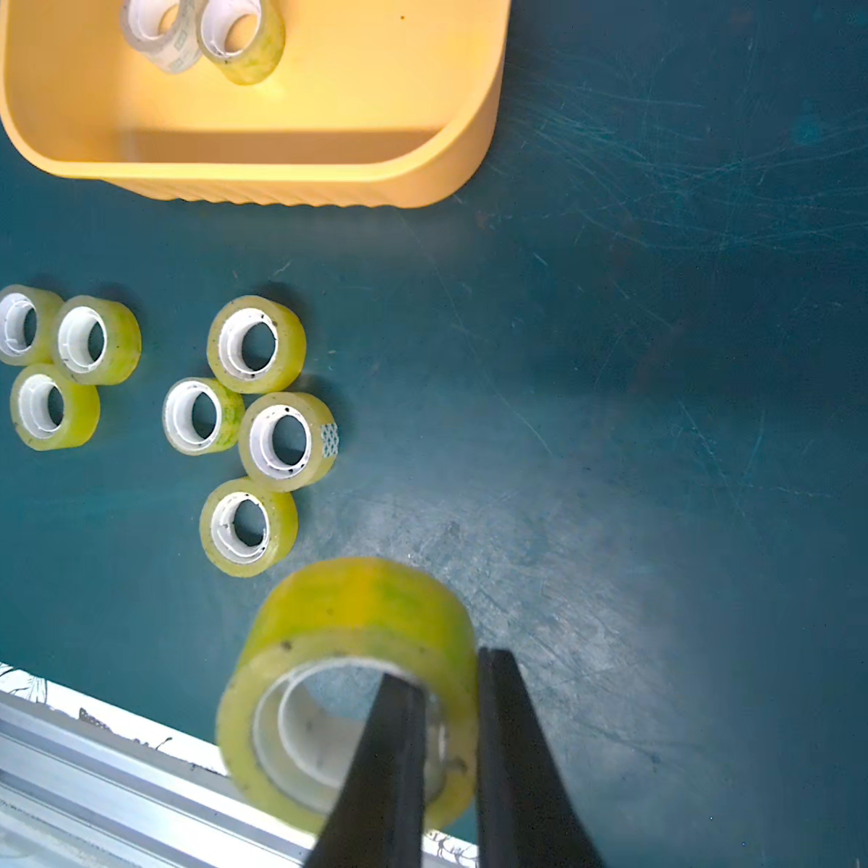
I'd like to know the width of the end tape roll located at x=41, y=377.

0.051 meters

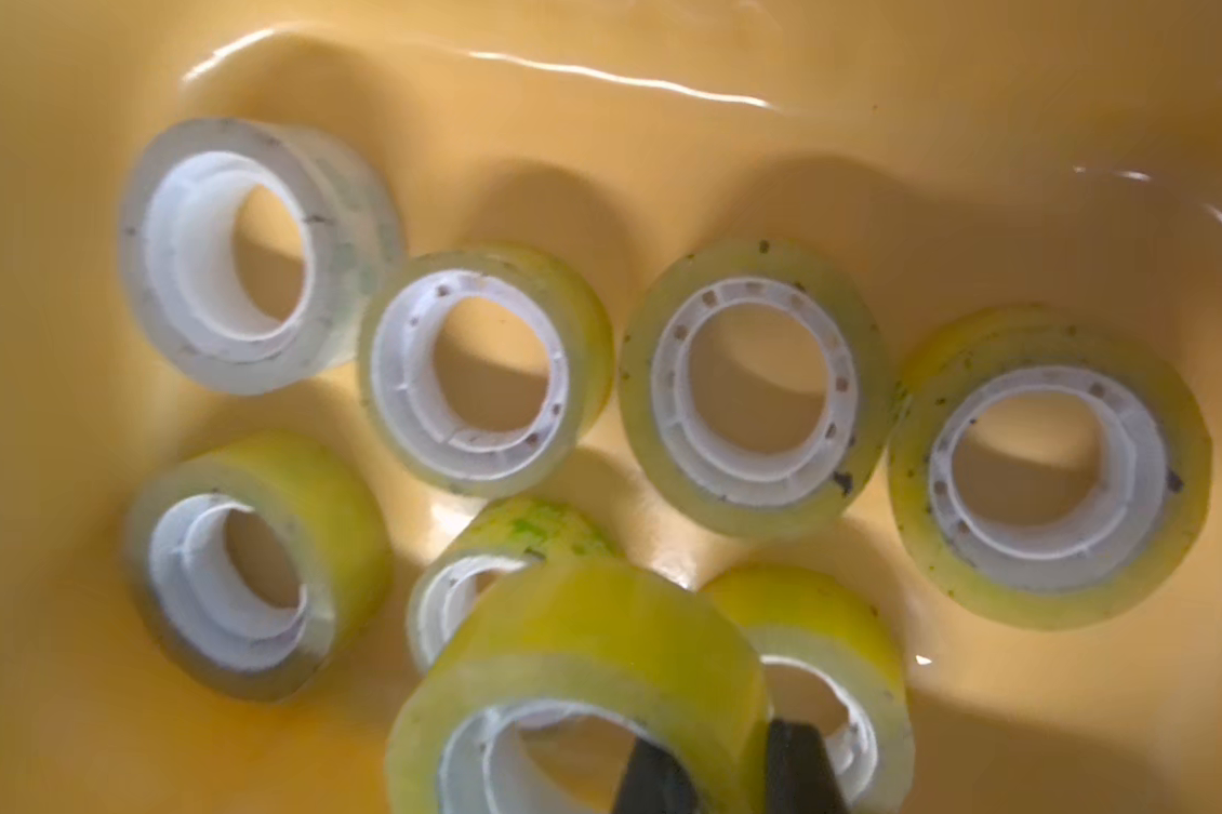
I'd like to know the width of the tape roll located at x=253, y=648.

0.049 meters

